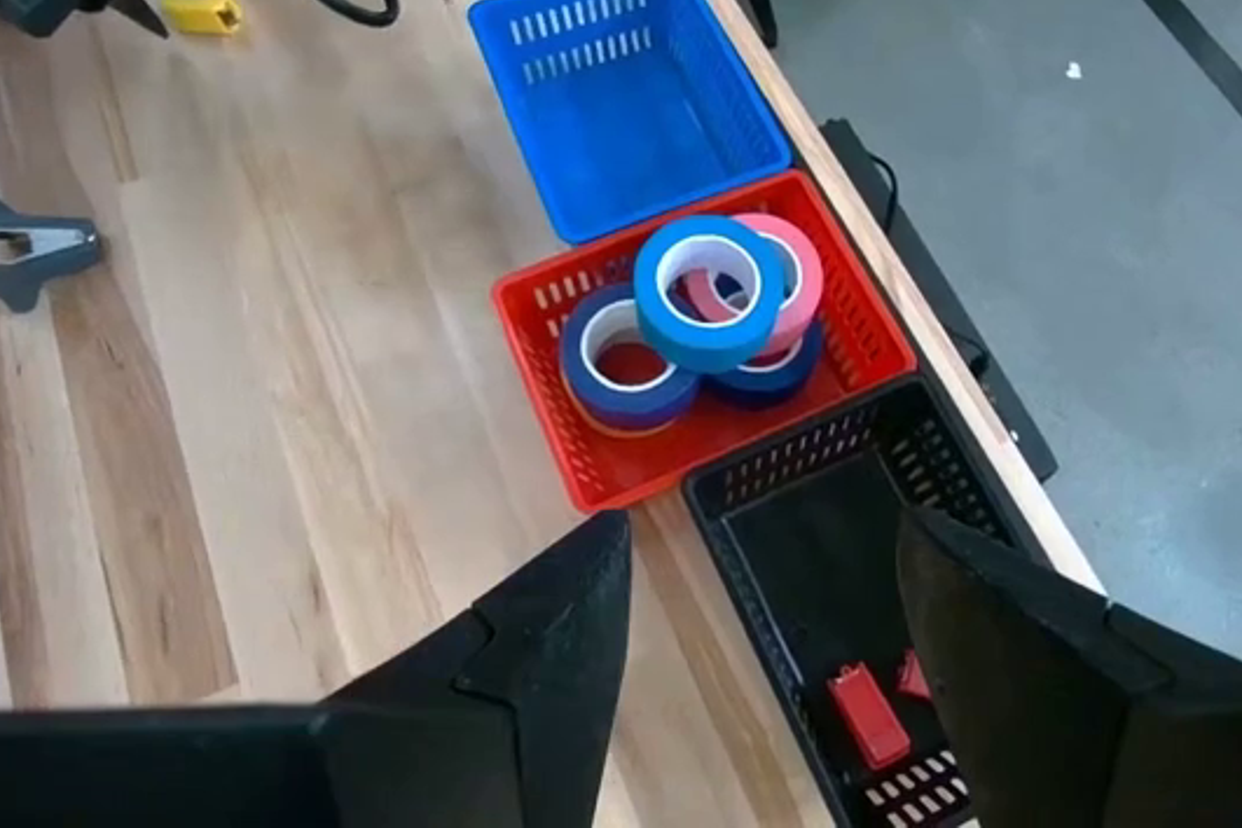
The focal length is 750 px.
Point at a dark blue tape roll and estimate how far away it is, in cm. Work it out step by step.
Pixel: (754, 387)
Edges: (726, 400), (821, 349)
Apparent size = √((821 − 726)² + (400 − 349)²) = 108 px
Real size ≈ 5.0 cm
Distance = focal length × real size / apparent size = 750 × 5.0 / 108 = 34.7 cm
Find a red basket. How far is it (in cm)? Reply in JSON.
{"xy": [621, 468], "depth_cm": 35.5}
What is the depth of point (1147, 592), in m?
1.188
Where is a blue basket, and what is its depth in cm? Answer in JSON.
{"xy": [646, 127], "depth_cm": 42.0}
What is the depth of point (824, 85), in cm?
151.3
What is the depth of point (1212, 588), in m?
1.192
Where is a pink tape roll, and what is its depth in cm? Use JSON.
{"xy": [791, 242], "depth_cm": 33.8}
